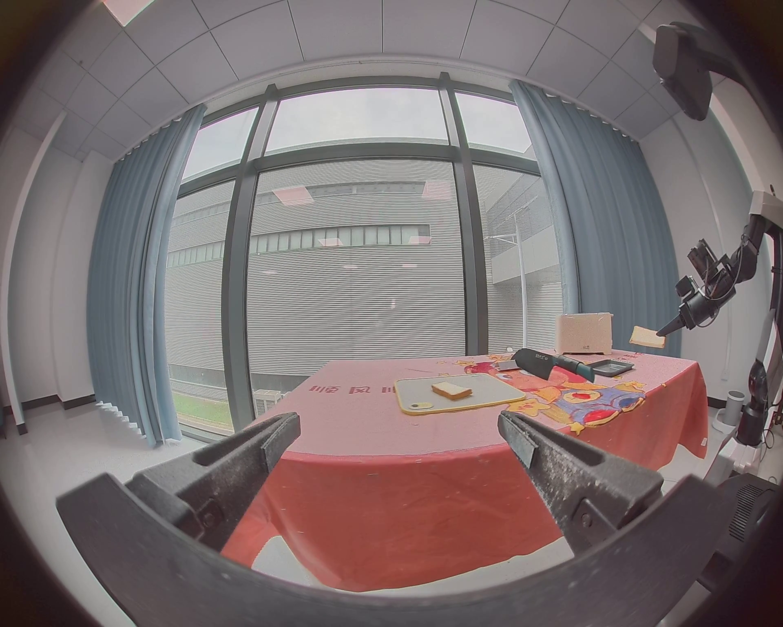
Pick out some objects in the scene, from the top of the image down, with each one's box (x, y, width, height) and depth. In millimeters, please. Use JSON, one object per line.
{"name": "black knife", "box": [512, 348, 83, 34], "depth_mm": 469}
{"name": "white cutting board", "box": [395, 373, 130, 42], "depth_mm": 415}

